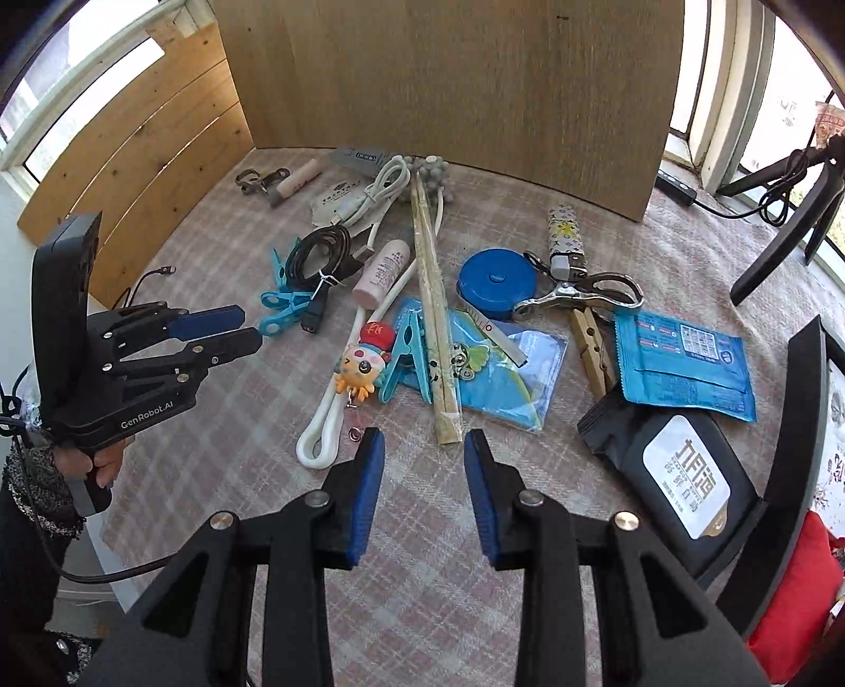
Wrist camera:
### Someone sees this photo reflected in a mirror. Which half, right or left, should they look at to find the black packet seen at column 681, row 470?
left

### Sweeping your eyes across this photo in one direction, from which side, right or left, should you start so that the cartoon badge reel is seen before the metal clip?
left

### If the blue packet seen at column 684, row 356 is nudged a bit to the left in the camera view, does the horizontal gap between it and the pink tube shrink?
yes

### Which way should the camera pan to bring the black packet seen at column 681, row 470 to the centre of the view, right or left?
right

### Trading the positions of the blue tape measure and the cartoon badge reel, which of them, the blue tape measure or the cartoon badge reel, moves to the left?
the blue tape measure

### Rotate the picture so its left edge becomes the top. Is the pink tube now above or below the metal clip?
above

